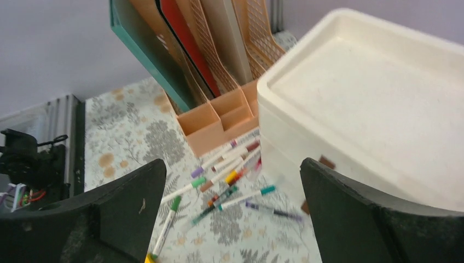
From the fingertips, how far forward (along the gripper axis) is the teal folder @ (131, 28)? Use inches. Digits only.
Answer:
12.6
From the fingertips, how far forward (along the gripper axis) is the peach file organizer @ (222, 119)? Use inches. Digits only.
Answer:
11.5
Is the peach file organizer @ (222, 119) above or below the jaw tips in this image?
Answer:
above
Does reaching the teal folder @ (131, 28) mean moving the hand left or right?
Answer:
left
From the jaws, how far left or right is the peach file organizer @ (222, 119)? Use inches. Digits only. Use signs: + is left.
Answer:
+1.0
